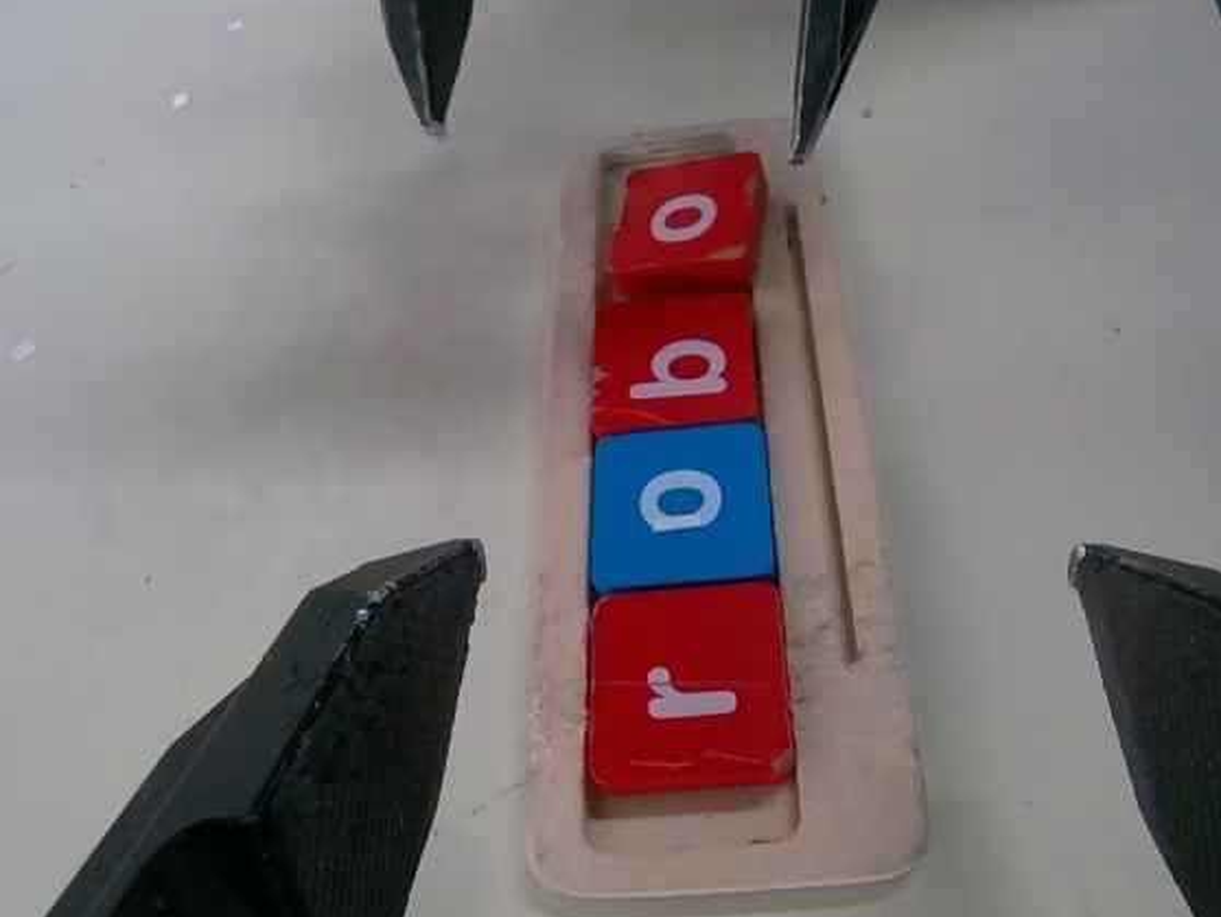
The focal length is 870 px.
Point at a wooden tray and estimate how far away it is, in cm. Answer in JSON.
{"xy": [843, 826], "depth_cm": 12.9}
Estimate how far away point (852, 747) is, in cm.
13.4
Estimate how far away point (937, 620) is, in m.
0.147
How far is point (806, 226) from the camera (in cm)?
19.3
